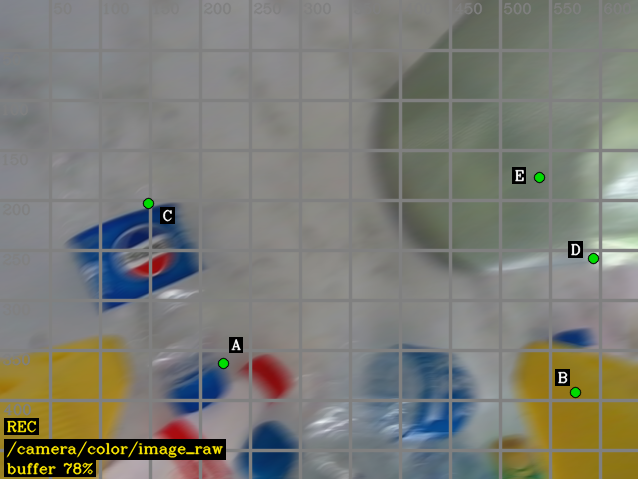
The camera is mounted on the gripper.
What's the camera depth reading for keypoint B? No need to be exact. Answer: Looks like 7 centimetres.
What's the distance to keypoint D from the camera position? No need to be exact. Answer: About 24 centimetres from the camera.
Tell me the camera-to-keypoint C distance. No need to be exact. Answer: About 26 centimetres from the camera.
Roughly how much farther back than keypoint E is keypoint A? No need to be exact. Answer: Estimated 3 centimetres.
